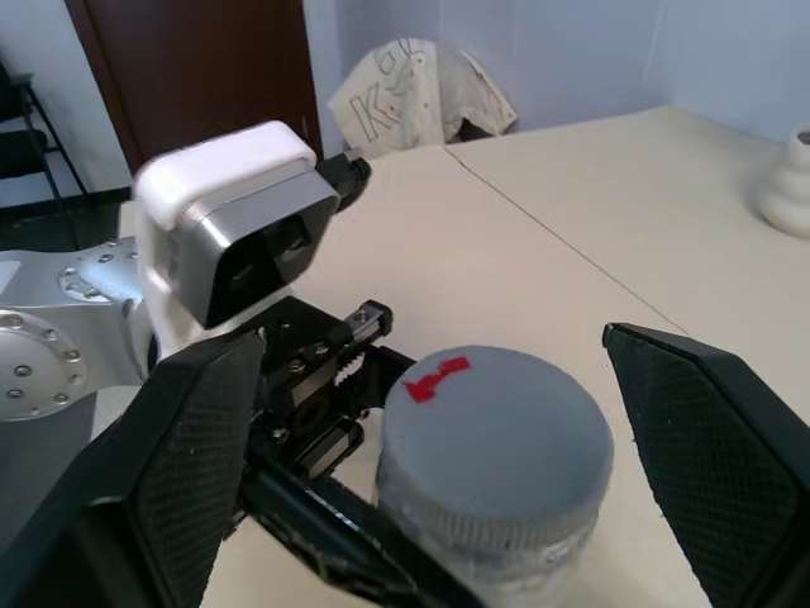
the lid located at (495,443) span across: 4.7cm
